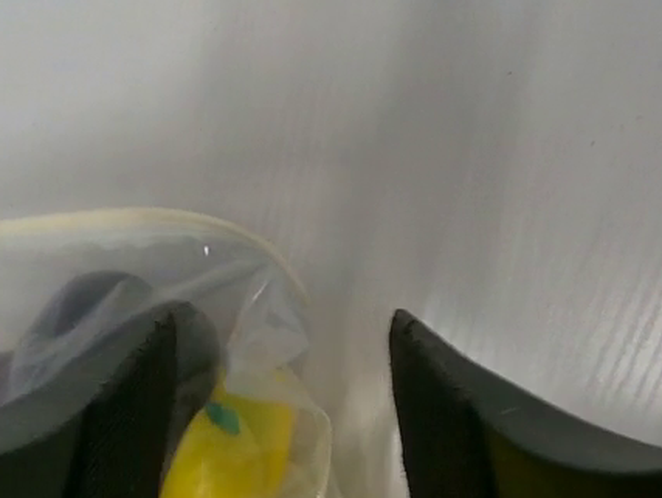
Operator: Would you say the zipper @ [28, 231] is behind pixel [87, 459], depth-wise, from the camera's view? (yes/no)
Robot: yes
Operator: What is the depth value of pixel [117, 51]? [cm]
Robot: 24.3 cm
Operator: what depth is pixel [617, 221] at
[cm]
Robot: 19.6 cm
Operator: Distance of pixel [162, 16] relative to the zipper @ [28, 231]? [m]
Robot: 0.112 m
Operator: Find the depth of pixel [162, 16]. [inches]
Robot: 9.3 in
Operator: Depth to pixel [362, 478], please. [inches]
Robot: 9.2 in
